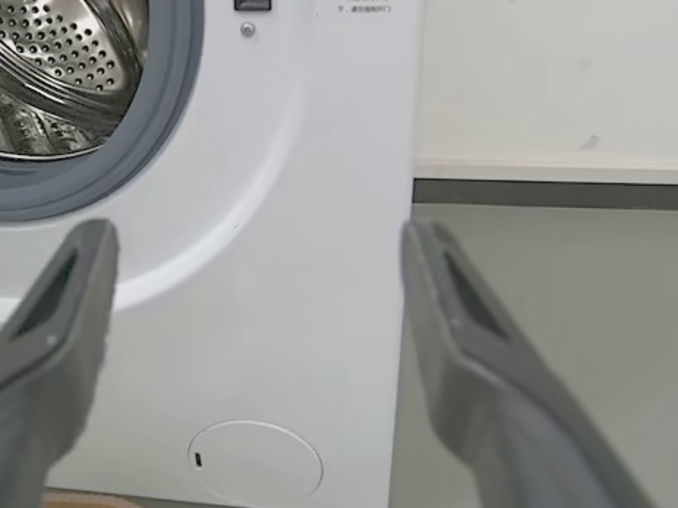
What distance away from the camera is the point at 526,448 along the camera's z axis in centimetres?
7.8

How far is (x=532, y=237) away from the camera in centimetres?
107.5

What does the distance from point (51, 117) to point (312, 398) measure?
1.596 feet

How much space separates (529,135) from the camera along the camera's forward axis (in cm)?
107.7

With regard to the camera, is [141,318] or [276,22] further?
[141,318]

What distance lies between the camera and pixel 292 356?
1.795 ft

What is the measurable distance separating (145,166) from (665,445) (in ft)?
1.95

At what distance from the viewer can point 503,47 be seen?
100.7cm

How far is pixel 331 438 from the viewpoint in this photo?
598 millimetres

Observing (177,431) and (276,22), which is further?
(177,431)

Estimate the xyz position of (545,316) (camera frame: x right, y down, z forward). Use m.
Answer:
(0.246, 0.075, 0.930)

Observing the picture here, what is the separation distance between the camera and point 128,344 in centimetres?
54.8

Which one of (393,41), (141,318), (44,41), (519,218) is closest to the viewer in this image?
(393,41)

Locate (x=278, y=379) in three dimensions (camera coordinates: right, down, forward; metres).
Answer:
(-0.048, 0.096, 0.563)

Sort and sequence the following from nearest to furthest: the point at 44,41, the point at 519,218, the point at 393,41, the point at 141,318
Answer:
the point at 393,41, the point at 141,318, the point at 44,41, the point at 519,218

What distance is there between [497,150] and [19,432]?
106.4cm

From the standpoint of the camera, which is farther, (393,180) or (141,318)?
(141,318)

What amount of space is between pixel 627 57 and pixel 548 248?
0.28 meters

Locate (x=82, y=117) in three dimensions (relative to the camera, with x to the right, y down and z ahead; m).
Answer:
(-0.313, -0.165, 0.842)

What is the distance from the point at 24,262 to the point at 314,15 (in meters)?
0.29

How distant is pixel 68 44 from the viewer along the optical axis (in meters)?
0.82

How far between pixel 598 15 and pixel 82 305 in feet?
3.32

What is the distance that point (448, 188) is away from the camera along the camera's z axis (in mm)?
1134
